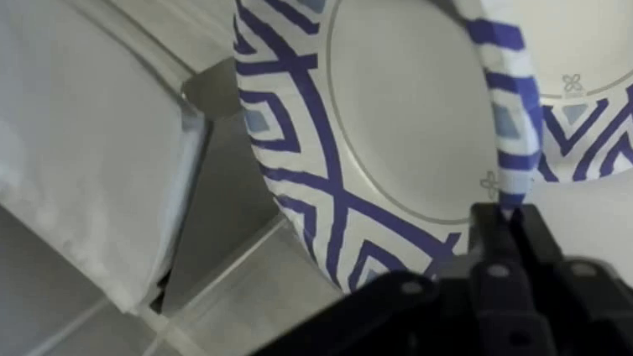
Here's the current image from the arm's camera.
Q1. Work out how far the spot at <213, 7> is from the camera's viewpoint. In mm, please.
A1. 315 mm

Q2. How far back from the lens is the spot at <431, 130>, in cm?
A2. 19.7 cm

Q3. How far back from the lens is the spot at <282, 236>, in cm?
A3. 45.9 cm

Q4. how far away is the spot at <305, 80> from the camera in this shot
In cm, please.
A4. 21.8 cm

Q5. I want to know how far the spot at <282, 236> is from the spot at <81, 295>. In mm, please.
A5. 346 mm

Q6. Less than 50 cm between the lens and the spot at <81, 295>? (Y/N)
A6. N

